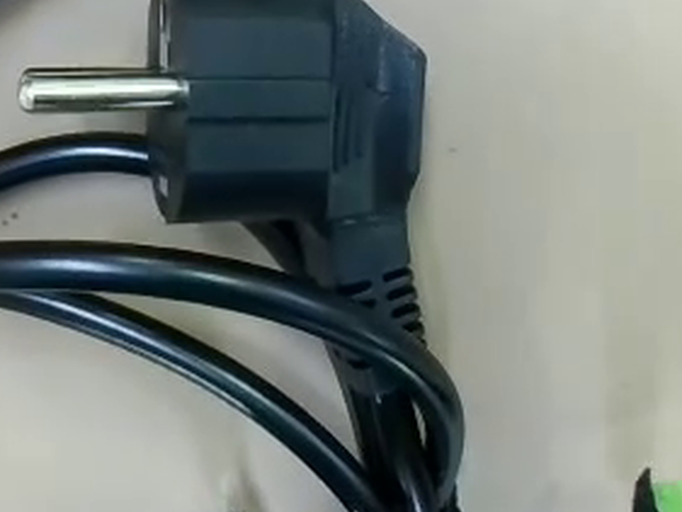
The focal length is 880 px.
Tell me: point (501, 15) or point (217, 3), which is nearer the camera? -> Point (217, 3)
Is the gap between the camera and point (209, 285) smaller than 5 centimeters? -> No
Let me check the distance from point (328, 20) to point (195, 292). -> 4 centimeters
Depth comparison between point (328, 20) and point (345, 484): which is farther? -> Point (345, 484)
Which is farther from the spot the photo was taken from, point (195, 292) or point (513, 154)? -> Point (513, 154)
What is the direct line distance between point (513, 154) and point (217, 3)? -> 6 centimeters
